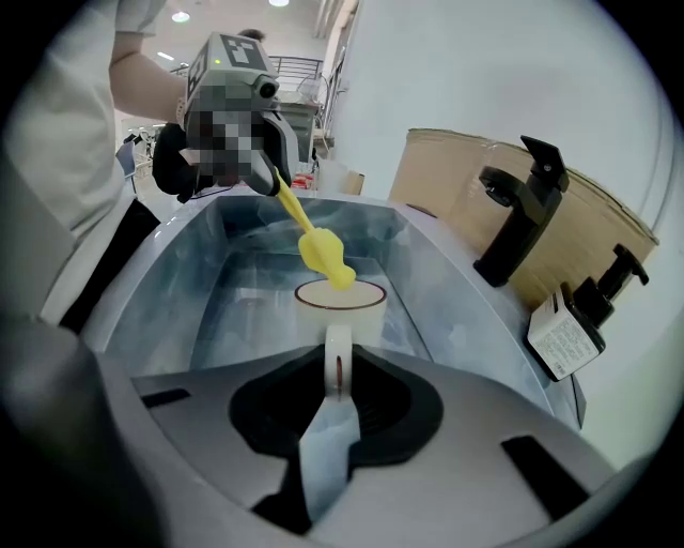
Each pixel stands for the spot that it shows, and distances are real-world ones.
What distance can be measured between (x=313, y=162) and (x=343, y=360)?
1088mm

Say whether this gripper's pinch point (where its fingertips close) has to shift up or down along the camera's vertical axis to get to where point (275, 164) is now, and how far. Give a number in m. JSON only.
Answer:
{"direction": "up", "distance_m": 0.166}

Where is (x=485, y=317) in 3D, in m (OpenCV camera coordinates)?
(0.165, 0.056, 0.144)

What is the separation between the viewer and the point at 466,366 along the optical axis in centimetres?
15.8

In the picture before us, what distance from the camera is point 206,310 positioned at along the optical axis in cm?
19.7

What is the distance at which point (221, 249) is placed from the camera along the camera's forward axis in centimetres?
26.0

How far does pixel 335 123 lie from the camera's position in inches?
56.18

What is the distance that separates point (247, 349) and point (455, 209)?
45.5 centimetres

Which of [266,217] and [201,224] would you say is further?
[266,217]

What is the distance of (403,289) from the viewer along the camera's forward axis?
11.83 inches

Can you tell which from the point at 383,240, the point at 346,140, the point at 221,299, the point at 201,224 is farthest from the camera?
the point at 346,140

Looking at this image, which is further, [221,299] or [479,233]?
[479,233]

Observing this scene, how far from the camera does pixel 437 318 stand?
0.709 feet

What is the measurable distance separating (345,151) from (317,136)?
70.9cm

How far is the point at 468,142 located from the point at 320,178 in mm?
853

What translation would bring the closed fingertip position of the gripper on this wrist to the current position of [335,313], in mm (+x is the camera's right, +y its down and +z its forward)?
(2, -20, 9)

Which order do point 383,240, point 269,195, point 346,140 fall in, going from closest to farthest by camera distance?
point 269,195, point 383,240, point 346,140

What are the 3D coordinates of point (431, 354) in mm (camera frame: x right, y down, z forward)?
(144, 139, 221)

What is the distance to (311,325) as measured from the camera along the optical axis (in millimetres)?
120

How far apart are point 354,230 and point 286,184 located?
20.9cm

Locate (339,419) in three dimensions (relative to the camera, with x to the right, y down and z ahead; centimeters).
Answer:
(-0.2, 17.3, 14.5)

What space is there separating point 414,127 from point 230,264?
66.3cm

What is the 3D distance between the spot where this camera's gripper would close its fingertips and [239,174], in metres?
0.166

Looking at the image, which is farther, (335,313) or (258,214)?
(258,214)

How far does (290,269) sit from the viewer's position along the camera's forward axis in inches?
12.08

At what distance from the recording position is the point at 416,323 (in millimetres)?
262

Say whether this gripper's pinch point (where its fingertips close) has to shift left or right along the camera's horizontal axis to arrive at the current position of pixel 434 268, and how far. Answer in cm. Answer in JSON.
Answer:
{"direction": "right", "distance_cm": 14.8}
